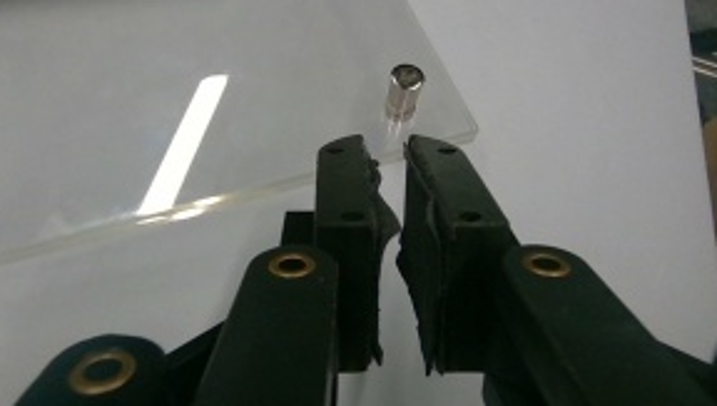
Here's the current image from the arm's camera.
Under 26 cm from the camera, the surface at (474,160)? Write 1 for yes and 0 for no.
1

Find the short metal pin and give the pixel. It may not be in the frame, in which case answer missing.
(402,93)

Does the gap between the lens and the surface at (372,85) exceed 10 cm? Write 1 for yes and 0 for no.
1

